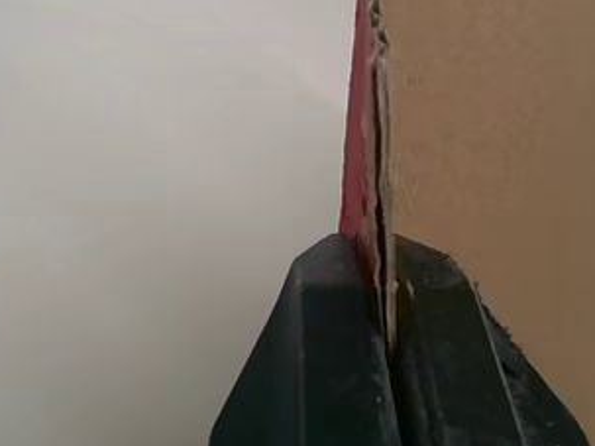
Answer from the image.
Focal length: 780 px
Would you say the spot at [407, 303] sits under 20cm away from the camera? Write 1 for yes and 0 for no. 1
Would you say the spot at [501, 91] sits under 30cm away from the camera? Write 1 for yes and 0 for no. 1
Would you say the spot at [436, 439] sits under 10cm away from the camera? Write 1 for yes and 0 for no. 1
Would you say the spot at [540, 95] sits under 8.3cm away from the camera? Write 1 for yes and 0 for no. 0
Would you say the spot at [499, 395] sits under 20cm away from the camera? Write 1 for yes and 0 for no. 1
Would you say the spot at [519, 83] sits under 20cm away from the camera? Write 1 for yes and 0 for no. 1
